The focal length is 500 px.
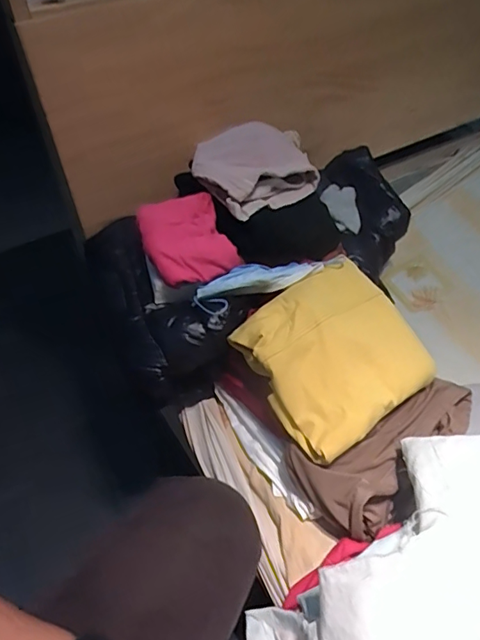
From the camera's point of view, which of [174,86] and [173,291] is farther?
[174,86]

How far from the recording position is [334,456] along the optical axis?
21.08 inches

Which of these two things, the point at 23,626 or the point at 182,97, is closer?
the point at 23,626

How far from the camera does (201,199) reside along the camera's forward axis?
68.0 cm

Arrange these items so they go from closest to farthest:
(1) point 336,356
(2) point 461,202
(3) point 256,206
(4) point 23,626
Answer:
(4) point 23,626 → (1) point 336,356 → (3) point 256,206 → (2) point 461,202

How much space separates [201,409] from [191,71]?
18.95 inches

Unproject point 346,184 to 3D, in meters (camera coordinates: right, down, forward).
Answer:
(0.180, -0.229, 0.843)

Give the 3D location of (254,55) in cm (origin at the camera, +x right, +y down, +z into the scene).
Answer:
(2.3, -41.6, 78.2)

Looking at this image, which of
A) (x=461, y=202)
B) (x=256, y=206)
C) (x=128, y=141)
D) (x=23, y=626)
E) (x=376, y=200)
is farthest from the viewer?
(x=461, y=202)

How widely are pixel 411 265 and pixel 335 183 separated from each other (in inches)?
8.45

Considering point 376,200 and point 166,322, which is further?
point 376,200

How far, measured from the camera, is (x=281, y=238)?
2.372 feet

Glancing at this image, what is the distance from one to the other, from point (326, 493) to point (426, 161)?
2.999 feet

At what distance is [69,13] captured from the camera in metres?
0.592

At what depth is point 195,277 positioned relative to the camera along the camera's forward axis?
61.8 centimetres

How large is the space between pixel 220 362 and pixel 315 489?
18.5 cm

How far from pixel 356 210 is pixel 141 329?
1.400ft

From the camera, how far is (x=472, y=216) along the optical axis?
3.413 ft

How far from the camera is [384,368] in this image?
58.8 cm

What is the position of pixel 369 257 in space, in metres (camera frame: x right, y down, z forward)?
(0.212, -0.102, 0.815)

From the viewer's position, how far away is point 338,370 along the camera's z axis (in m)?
0.574

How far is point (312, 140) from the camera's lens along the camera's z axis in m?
0.900

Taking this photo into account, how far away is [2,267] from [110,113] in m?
0.845
